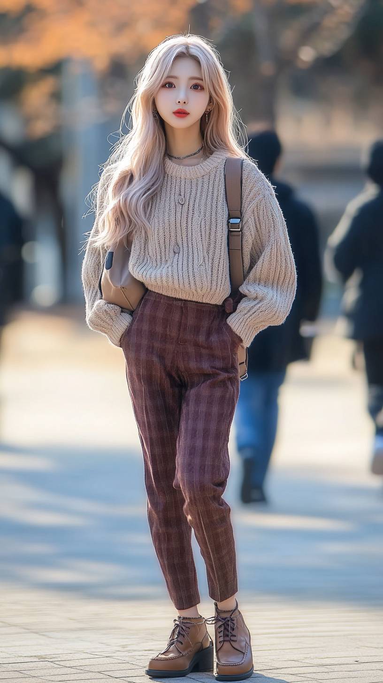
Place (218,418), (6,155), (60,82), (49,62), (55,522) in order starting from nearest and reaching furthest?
1. (218,418)
2. (55,522)
3. (49,62)
4. (60,82)
5. (6,155)

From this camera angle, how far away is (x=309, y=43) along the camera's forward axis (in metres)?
35.2

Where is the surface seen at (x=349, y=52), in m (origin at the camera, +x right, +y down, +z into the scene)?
(2.68, -4.91, 41.87)

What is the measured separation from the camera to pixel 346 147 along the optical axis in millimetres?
51469

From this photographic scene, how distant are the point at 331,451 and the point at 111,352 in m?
18.6

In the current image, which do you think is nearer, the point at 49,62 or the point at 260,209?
the point at 260,209

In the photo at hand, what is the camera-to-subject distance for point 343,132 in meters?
50.0

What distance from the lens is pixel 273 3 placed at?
3384 centimetres

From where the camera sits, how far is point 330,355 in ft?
116

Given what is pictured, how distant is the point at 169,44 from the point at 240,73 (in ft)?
106

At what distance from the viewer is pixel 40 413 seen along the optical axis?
2311 cm

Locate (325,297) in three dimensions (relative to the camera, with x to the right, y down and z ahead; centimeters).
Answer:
(284, -94, 5222)

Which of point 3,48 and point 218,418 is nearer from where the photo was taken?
point 218,418

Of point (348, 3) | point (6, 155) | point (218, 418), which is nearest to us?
point (218, 418)

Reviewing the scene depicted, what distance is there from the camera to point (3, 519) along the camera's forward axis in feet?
44.5

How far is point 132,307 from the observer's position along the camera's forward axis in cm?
762

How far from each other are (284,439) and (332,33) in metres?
16.0

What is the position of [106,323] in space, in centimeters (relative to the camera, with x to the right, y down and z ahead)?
(-26, -5, 765)

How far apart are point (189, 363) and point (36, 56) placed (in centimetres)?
2957

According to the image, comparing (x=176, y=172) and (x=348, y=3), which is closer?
(x=176, y=172)

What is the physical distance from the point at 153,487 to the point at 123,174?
98 centimetres

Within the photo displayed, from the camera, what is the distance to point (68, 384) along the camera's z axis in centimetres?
2897

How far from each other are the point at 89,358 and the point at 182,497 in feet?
93.0
